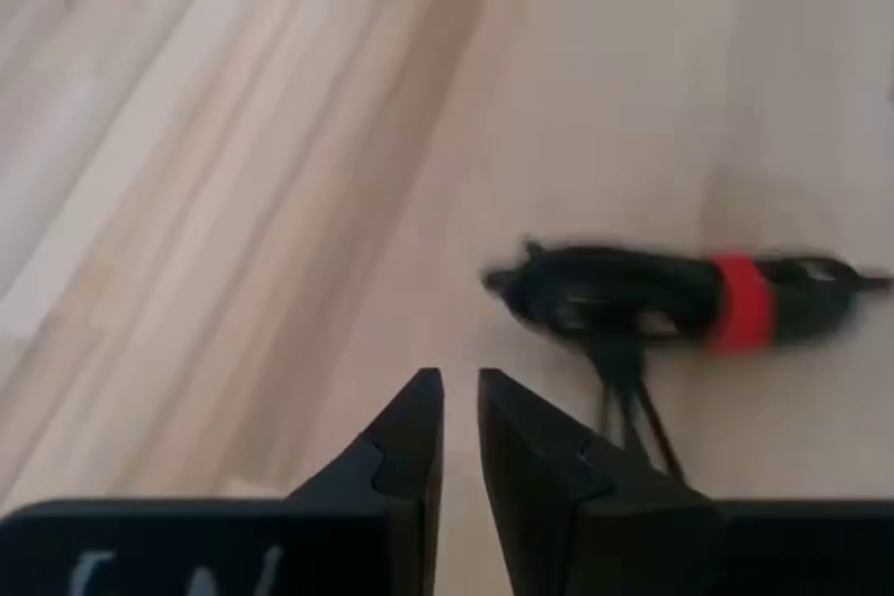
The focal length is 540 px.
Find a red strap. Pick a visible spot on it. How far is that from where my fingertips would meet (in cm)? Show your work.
Where the fingertips would meet: pixel (462, 396), depth ≈ 11.0 cm
Red strap: pixel (745, 320), depth ≈ 15.2 cm
Ahead = object depth - fingertip depth = 15.2 - 11.0 = 4.2 cm
Right of the fingertips ≈ 8.5 cm
Down from the fingertips ≈ -1.4 cm
Straight-line distance = √(ahead² + right² + down²) = √(4.2² + 8.5² + (-1.4)²) = 9.6 cm
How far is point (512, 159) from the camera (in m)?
0.22
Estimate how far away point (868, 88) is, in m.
0.22
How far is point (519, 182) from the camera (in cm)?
21.3
